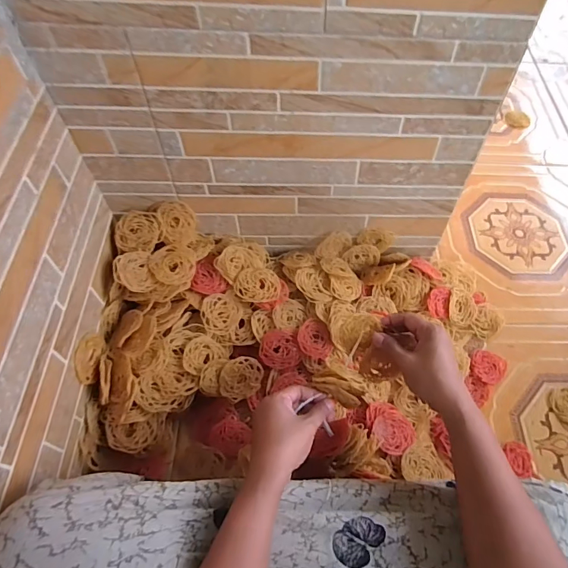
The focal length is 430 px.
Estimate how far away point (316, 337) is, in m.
0.628
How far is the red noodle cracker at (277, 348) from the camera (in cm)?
62.7
